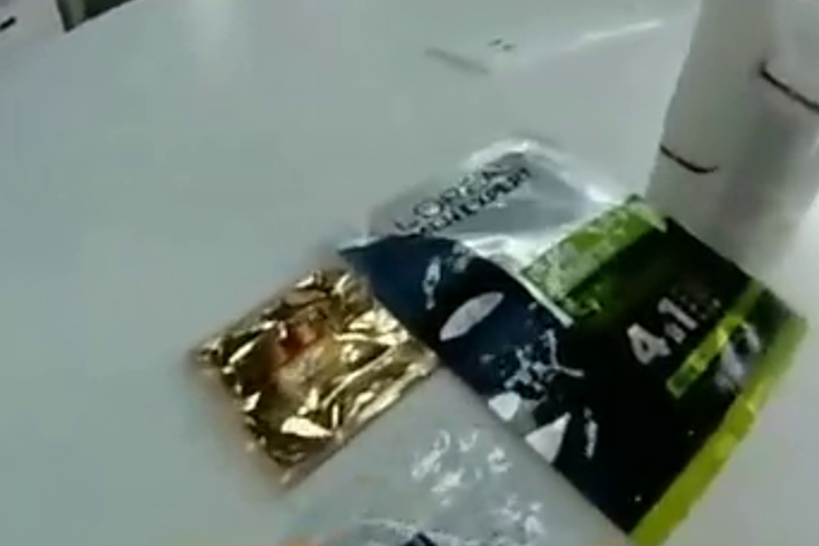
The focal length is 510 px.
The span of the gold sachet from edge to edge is 5.9 cm.
